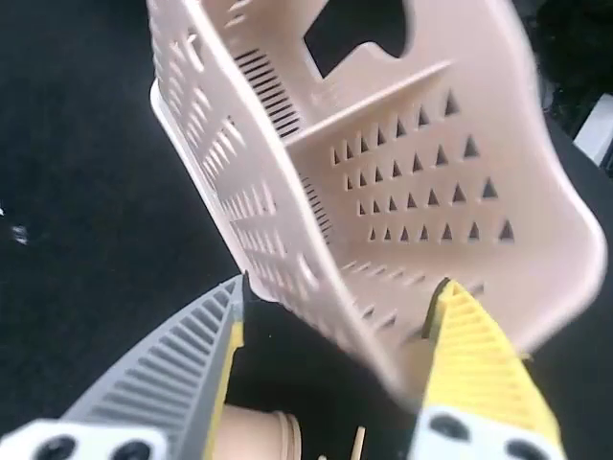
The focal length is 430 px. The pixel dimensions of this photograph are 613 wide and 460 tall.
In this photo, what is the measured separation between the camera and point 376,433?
0.267 m

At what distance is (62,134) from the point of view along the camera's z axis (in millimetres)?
229

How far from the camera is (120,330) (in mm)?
232

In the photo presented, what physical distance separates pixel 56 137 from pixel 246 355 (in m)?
0.155

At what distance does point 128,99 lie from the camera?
23.9cm

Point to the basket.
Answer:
(384, 182)

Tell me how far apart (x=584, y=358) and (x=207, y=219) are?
0.284m

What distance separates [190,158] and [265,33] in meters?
0.096

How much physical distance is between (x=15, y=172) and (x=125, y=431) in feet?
0.649

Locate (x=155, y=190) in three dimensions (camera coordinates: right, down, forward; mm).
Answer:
(-77, -19, 240)

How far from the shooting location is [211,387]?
91mm

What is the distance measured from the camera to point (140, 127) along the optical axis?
0.240 metres

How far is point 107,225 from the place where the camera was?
0.763ft

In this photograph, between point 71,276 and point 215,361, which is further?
point 71,276

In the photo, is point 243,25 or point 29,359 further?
point 243,25

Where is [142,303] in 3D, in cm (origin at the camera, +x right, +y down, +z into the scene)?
(-8.2, 4.3, 23.5)

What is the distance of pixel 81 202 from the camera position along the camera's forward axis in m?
0.230

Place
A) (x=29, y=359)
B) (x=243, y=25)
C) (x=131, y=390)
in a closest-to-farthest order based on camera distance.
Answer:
(x=131, y=390)
(x=29, y=359)
(x=243, y=25)
